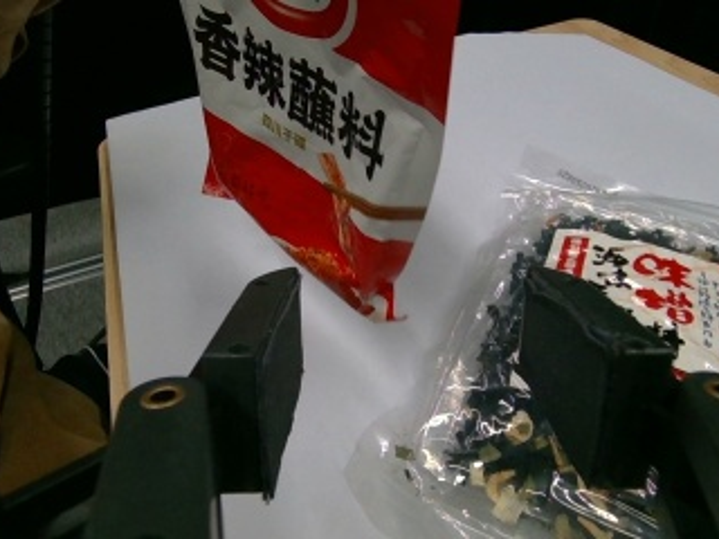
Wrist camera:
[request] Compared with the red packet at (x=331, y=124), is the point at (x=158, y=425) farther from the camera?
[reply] no
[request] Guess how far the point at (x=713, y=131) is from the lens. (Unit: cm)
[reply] 37.9 centimetres
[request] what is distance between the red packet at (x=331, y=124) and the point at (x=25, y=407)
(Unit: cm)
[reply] 23.7 centimetres
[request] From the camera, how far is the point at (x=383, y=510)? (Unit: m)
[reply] 0.205 metres
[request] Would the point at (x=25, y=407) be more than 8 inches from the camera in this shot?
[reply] yes
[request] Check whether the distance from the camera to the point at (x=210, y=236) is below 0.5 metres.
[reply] yes
